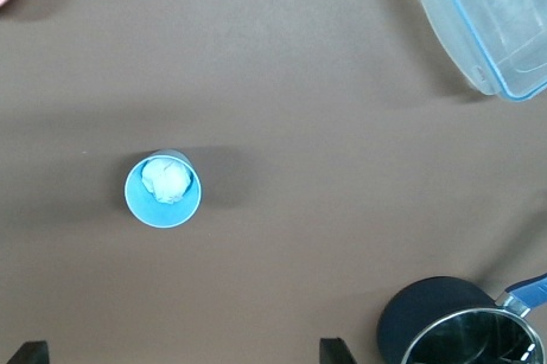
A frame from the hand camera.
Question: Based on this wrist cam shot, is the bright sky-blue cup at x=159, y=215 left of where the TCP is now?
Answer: Yes.

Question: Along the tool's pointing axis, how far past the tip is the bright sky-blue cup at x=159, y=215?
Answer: Roughly 346 millimeters.

